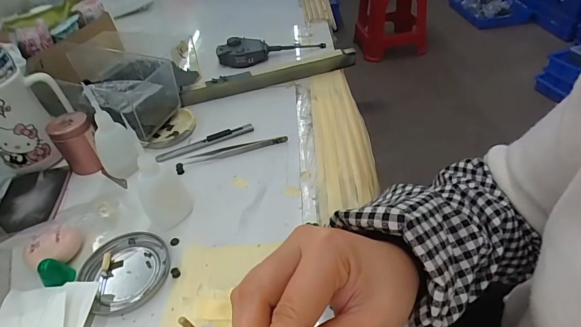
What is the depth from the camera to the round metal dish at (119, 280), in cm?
32.0
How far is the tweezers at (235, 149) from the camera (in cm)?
42.5
